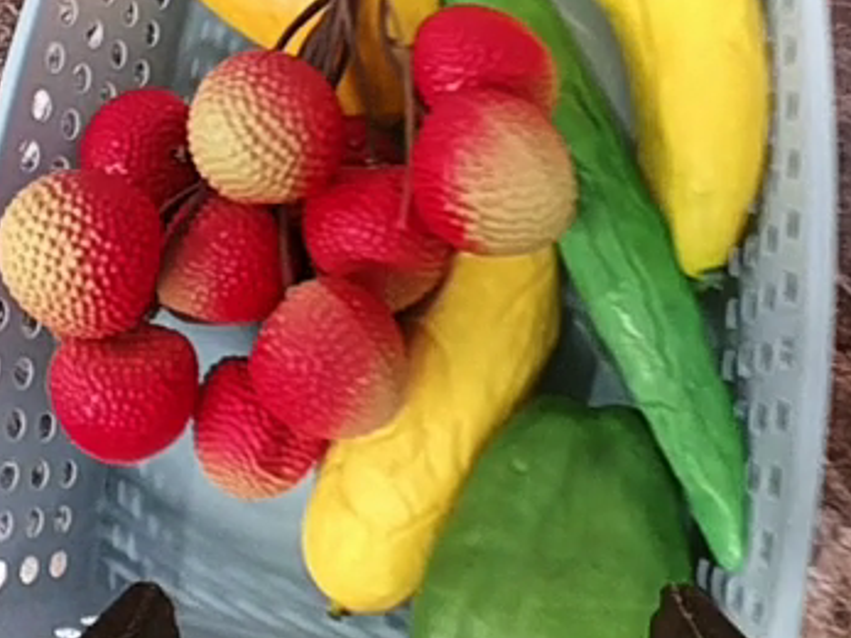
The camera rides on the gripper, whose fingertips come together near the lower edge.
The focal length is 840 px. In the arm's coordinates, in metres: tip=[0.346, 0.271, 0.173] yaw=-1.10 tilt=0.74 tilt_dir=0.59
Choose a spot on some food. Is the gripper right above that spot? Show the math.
Food: at (562, 545)
Where the gripper would land: (463, 545)
Offset right in the picture ≈ 0.023 m
Offset up in the picture ≈ -0.001 m
Picture right, in the arm's axes = (cos(yaw), sin(yaw)) = (cos(-1.10), sin(-1.10)) = (0.454, -0.891)
Picture up, in the arm's axes = (-sin(yaw), cos(yaw)) = (0.891, 0.454)
Move = offset right × picture right + offset up × picture up = 0.023 × (0.454, -0.891) + (-0.001) × (0.891, 0.454) = (0.010, -0.021) m
Target = tip + move = (0.346, 0.271) + (0.010, -0.021) = (0.356, 0.250) m
Length of the move = √(0.010² + (-0.021)²) = 0.023 m
Lined up (within 0.02 m)? 0.023 ≥ 0.02, so no
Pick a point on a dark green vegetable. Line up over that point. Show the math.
Dark green vegetable: at (616, 251)
Where the gripper would land: (463, 545)
Offset right in the picture ≈ 0.040 m
Offset up in the picture ≈ 0.072 m
Picture right, in the arm's axes = (cos(yaw), sin(yaw)) = (cos(-1.10), sin(-1.10)) = (0.454, -0.891)
Picture up, in the arm's axes = (-sin(yaw), cos(yaw)) = (0.891, 0.454)
Move = offset right × picture right + offset up × picture up = 0.040 × (0.454, -0.891) + 0.072 × (0.891, 0.454) = (0.082, -0.003) m
Target = tip + move = (0.346, 0.271) + (0.082, -0.003) = (0.428, 0.268) m
Length of the move = √(0.082² + (-0.003)²) = 0.082 m
Lined up already (within 0.02 m)? 0.082 ≥ 0.02, so no
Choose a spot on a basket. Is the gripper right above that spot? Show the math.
Basket: at (38, 533)
Where the gripper would land: (463, 545)
Offset right in the picture ≈ -0.128 m
Offset up in the picture ≈ -0.006 m
Picture right, in the arm's axes = (cos(yaw), sin(yaw)) = (cos(-1.10), sin(-1.10)) = (0.454, -0.891)
Picture up, in the arm's axes = (-sin(yaw), cos(yaw)) = (0.891, 0.454)
Move = offset right × picture right + offset up × picture up = -0.128 × (0.454, -0.891) + (-0.006) × (0.891, 0.454) = (-0.063, 0.111) m
Target = tip + move = (0.346, 0.271) + (-0.063, 0.111) = (0.283, 0.382) m
Length of the move = √((-0.063)² + 0.111²) = 0.128 m
Lined up (within 0.02 m)? 0.128 ≥ 0.02, so no
